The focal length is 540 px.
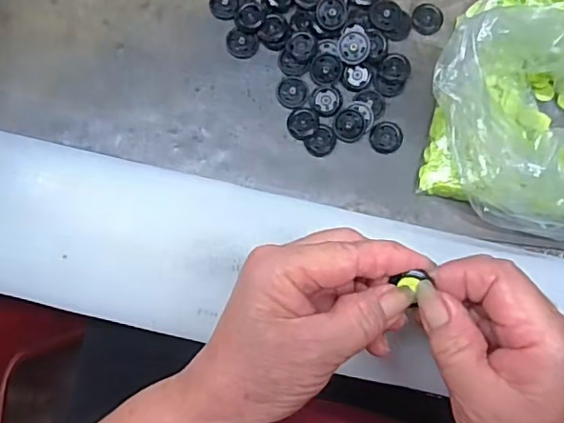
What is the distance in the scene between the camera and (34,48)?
33.8 cm

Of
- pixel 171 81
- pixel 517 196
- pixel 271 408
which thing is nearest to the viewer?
pixel 271 408

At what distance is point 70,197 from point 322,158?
0.15 metres

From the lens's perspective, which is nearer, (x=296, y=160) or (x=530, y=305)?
(x=530, y=305)

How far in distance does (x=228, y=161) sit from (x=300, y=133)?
0.158 feet

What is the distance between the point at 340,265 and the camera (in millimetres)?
230

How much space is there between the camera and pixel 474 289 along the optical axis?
23.2cm

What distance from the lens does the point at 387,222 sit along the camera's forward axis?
330 mm

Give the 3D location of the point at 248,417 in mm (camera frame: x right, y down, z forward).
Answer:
(-14, 85, 221)

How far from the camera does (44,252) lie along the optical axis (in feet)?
1.03

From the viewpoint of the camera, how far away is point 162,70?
0.34 m

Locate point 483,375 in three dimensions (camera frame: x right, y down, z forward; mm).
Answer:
(83, 68, 223)

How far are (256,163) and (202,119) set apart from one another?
0.145ft

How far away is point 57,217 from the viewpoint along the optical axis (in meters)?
0.32

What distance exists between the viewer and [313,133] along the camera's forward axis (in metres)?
0.33

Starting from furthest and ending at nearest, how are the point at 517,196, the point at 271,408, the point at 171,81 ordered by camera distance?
1. the point at 171,81
2. the point at 517,196
3. the point at 271,408

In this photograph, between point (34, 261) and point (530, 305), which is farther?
point (34, 261)

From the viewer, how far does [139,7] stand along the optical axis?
34.8 cm

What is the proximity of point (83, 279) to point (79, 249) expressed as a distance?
0.02 m

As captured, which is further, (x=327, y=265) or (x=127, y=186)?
(x=127, y=186)

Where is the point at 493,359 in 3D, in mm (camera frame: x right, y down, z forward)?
(90, 63, 229)

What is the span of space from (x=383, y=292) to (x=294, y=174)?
0.12 metres

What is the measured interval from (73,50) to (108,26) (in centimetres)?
2.7
